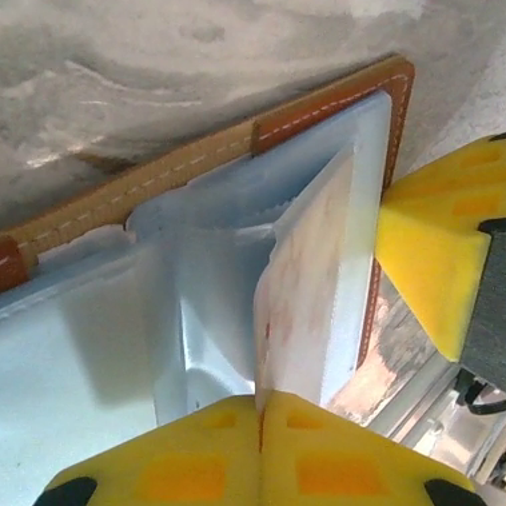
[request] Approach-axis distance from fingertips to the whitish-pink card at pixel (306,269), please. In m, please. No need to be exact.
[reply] Looks like 0.02 m.
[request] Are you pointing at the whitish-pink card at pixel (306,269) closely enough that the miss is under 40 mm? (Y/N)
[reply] Y
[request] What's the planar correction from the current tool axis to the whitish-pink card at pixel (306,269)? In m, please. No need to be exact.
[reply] Go 0.01 m to the right and 0.02 m up.
